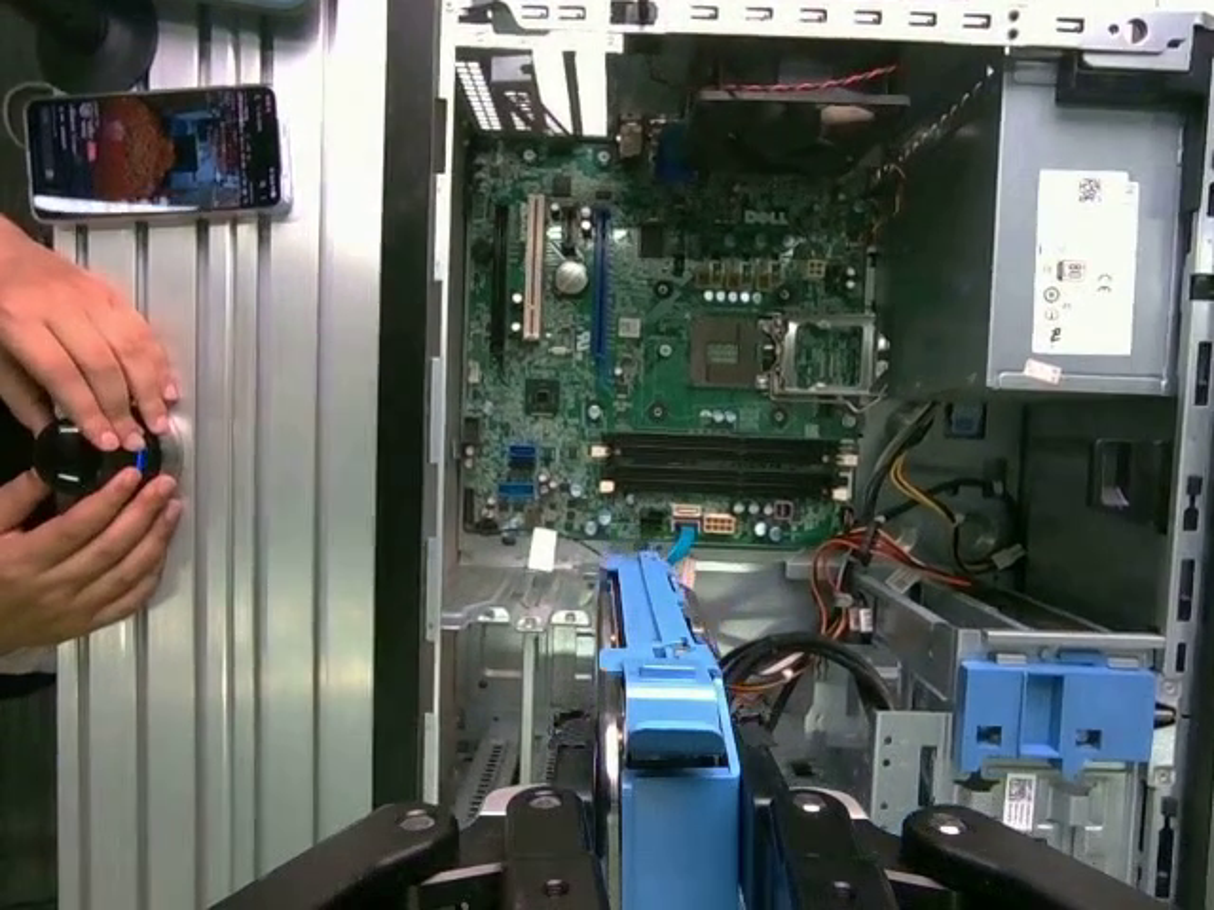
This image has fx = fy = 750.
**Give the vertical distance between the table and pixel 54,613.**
Its height is 4.0 centimeters.

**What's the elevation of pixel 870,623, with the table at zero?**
Its height is 5.4 centimeters.

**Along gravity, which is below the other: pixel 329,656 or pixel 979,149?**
It's pixel 329,656.

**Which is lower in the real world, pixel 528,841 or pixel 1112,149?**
It's pixel 1112,149.

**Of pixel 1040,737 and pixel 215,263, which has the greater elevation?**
It's pixel 1040,737.

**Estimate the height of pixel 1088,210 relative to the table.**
Its height is 15.0 centimeters.

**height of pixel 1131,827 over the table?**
Its height is 15.2 centimeters.

